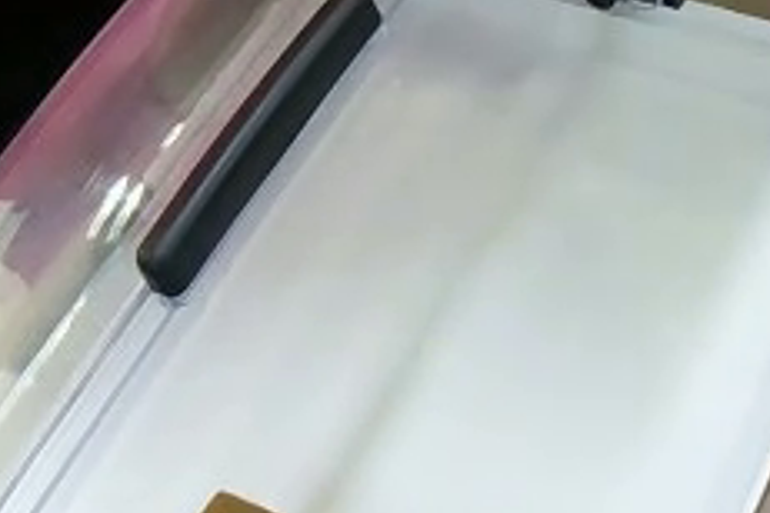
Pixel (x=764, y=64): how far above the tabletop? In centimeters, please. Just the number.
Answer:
1.7
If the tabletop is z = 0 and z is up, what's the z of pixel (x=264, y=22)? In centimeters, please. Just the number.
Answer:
18.5
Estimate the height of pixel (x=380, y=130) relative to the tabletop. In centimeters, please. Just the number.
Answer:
0.0
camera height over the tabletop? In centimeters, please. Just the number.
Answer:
40.9
